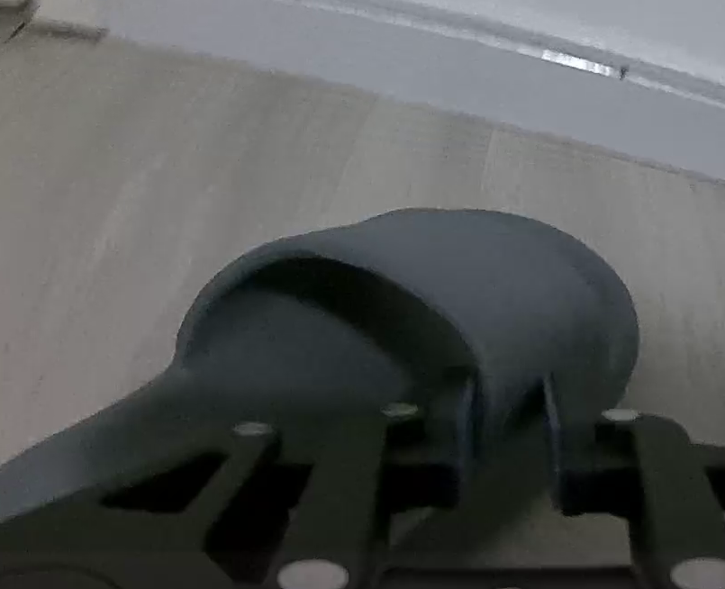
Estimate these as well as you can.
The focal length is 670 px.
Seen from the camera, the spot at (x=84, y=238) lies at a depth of 30.5 centimetres.
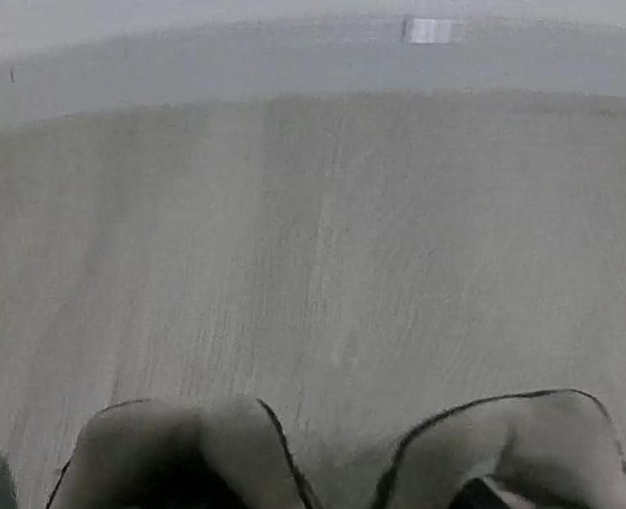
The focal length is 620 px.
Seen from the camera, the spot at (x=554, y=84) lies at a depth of 42.6 centimetres.
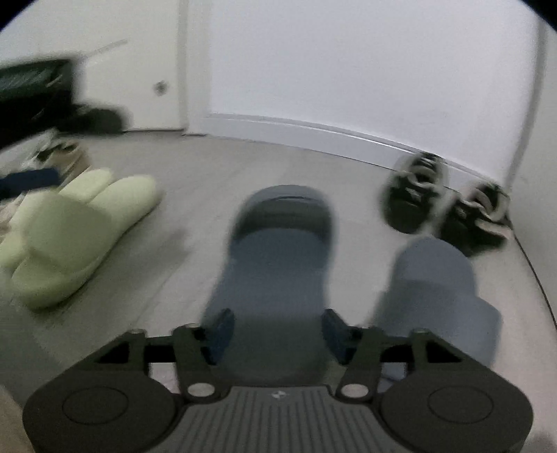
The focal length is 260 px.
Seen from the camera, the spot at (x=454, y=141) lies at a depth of 42.8 centimetres.
